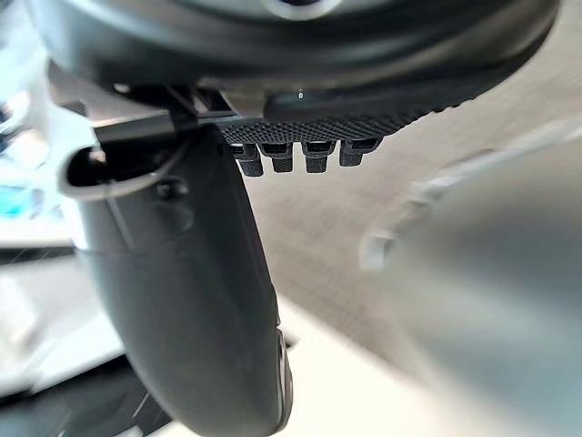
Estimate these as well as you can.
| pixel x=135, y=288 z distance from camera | 2.1 in |
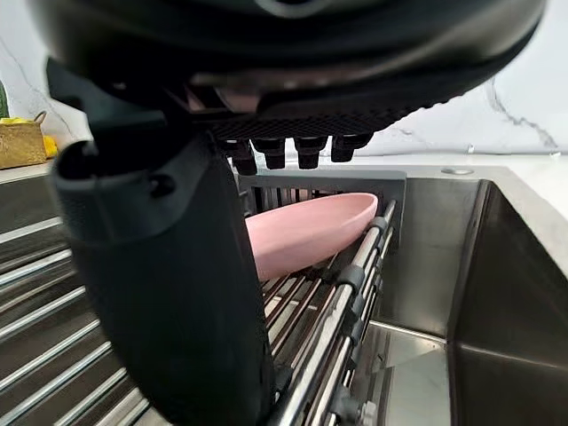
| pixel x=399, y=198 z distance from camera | 11.3 in |
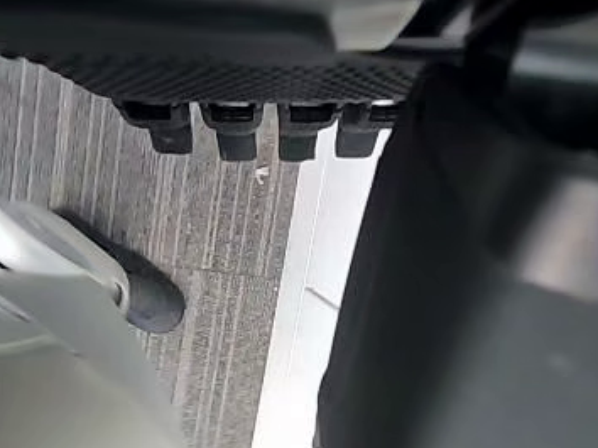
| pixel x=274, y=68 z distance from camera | 2.6 in |
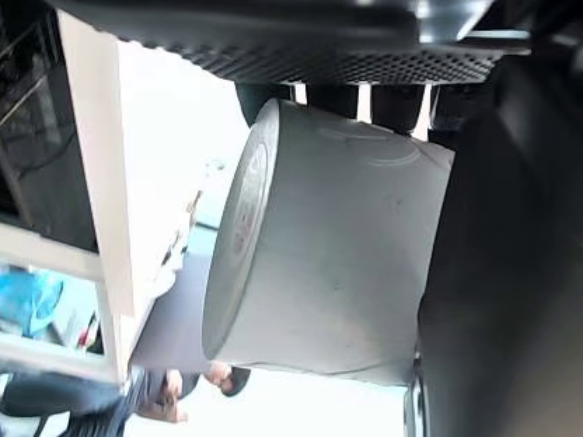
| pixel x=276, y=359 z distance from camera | 3.7 in |
